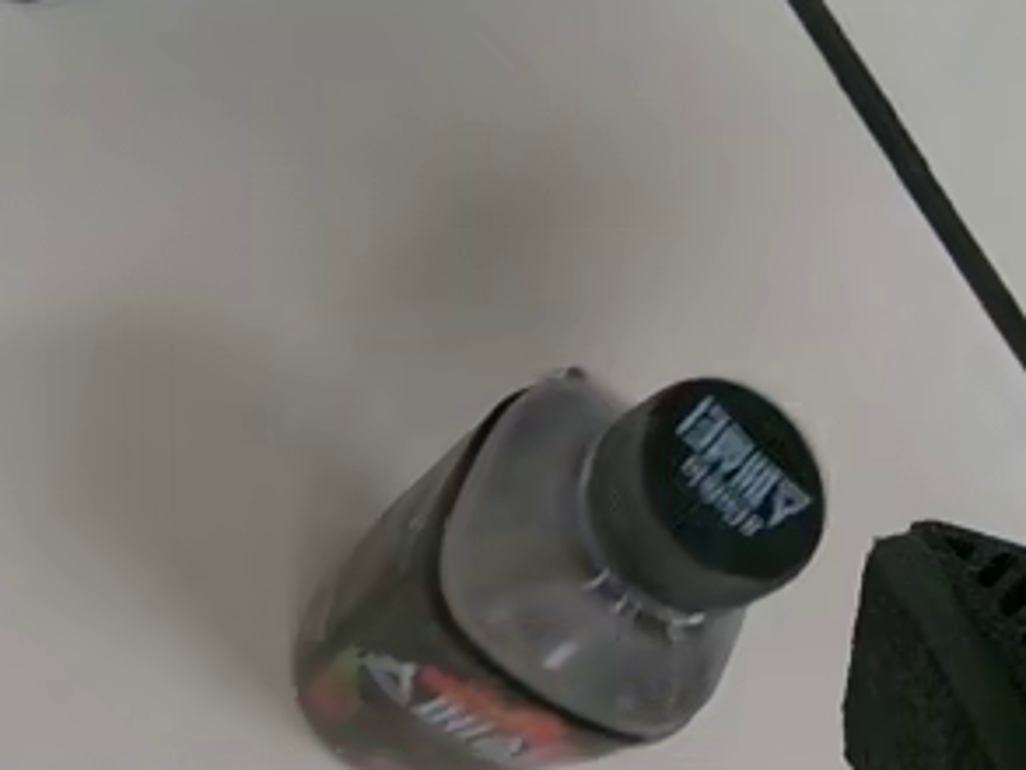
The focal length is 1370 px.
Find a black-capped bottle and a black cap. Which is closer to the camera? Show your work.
Black-capped bottle: at (537, 614), depth ≈ 25.1 cm
Black cap: at (702, 481), depth ≈ 22.0 cm
Compare the depths: 22.0 < 25.1
Closer: black cap
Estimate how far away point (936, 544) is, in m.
0.111
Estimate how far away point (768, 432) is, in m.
0.227
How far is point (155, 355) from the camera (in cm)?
37.5
